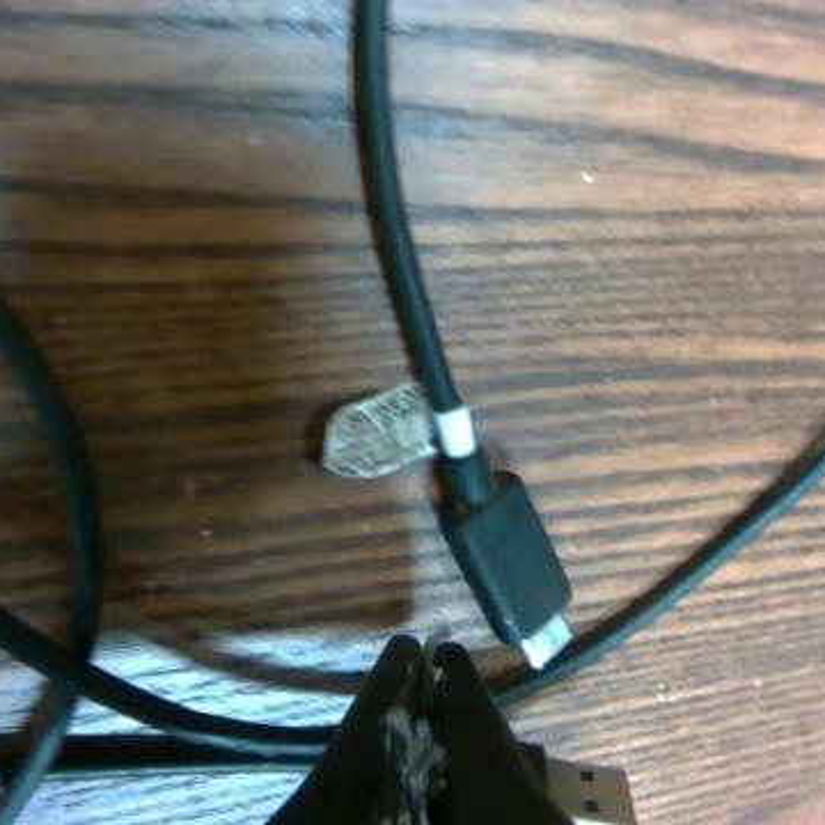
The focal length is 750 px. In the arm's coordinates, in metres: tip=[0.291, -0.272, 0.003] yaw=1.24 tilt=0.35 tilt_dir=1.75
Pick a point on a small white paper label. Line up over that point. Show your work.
Small white paper label: at (379, 427)
Spot straight below the gripper: (403, 630)
Gap right in the image ≈ -0.003 m
Gap up in the image ≈ 0.032 m
Image right, in the arm's axes = (cos(yaw), sin(yaw)) = (cos(1.24), sin(1.24)) = (0.325, 0.946)
Image up, in the arm's axes = (-sin(yaw), cos(yaw)) = (-0.946, 0.325)
Move = gap right × image right + gap up × image up = -0.003 × (0.325, 0.946) + 0.032 × (-0.946, 0.325) = (-0.031, 0.008) m
New position = tip + move = (0.291, -0.272) + (-0.031, 0.008) = (0.260, -0.264) m
Length of the move = √((-0.031)² + 0.008²) = 0.032 m
Already lined up (within 0.02 m)? 0.032 ≥ 0.02, so no
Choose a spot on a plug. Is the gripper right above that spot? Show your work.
Plug: at (496, 537)
Spot straight below the gripper: (403, 630)
Gap right in the image ≈ 0.011 m
Gap up in the image ≈ 0.017 m
Image right, in the arm's axes = (cos(yaw), sin(yaw)) = (cos(1.24), sin(1.24)) = (0.325, 0.946)
Image up, in the arm's axes = (-sin(yaw), cos(yaw)) = (-0.946, 0.325)
Move = gap right × image right + gap up × image up = 0.011 × (0.325, 0.946) + 0.017 × (-0.946, 0.325) = (-0.013, 0.016) m
New position = tip + move = (0.291, -0.272) + (-0.013, 0.016) = (0.278, -0.256) m
Length of the move = √((-0.013)² + 0.016²) = 0.021 m
Lined up (within 0.02 m)? 0.021 ≥ 0.02, so no
